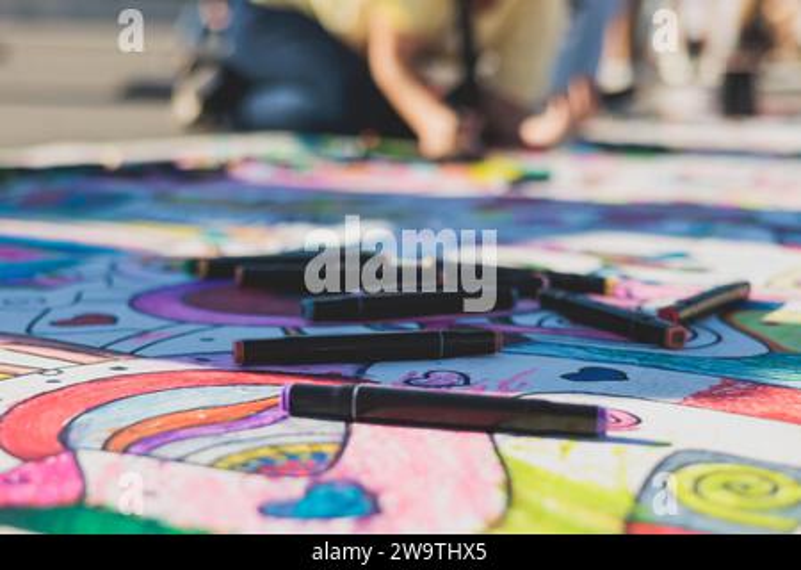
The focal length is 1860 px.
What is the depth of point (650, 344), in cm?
99.3
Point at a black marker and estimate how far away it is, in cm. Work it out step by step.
Pixel: (442, 412)
Endpoints: (282, 398), (606, 423)
Apparent size = √((606 - 282)² + (423 - 398)²) = 325 px
Real size ≈ 14.5 cm
Depth = focal length × real size / apparent size = 1860 × 14.5 / 325 = 83.0 cm
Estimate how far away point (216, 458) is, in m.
0.81
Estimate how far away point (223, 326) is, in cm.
103.6
